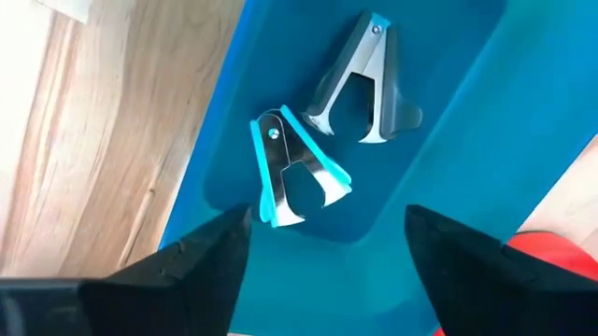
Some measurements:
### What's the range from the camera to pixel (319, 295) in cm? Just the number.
15.5

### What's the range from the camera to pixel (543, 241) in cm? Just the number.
21.7

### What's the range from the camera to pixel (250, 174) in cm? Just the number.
16.3

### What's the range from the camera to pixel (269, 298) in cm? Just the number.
14.3

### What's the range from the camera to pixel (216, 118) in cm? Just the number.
14.7

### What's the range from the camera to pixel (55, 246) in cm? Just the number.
16.1

